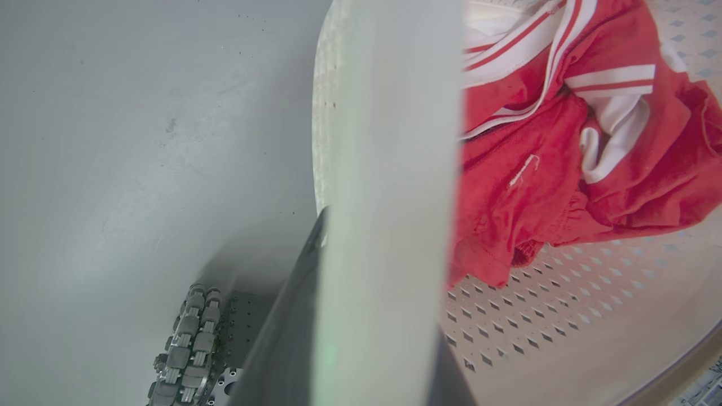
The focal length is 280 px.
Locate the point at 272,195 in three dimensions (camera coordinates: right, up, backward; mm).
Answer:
(-126, -2, -399)

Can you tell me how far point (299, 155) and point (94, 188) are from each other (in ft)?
0.842

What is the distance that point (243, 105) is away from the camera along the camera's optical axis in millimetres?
351

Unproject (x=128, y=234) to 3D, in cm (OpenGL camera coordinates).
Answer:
(-30.7, -5.3, -35.7)

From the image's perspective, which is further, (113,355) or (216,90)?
(113,355)

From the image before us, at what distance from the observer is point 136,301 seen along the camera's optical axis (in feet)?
1.273

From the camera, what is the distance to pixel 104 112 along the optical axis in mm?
310

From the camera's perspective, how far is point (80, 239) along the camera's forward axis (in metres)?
0.343

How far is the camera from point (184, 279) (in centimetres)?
39.8

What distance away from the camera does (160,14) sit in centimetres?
29.8

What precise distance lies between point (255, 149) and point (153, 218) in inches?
6.45

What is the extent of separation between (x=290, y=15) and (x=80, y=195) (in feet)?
1.131

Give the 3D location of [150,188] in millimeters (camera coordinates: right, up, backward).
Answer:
(-269, 8, -348)

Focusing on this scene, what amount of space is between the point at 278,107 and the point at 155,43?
15.1 cm

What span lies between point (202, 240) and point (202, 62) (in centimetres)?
23.6

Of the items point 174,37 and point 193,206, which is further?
point 193,206

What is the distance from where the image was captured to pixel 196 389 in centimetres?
24.6

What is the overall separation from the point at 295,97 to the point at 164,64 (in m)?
0.153

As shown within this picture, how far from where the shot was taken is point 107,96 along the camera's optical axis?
30.6 centimetres

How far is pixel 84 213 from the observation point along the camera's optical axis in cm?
33.5

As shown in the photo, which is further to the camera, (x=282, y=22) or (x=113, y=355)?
(x=113, y=355)
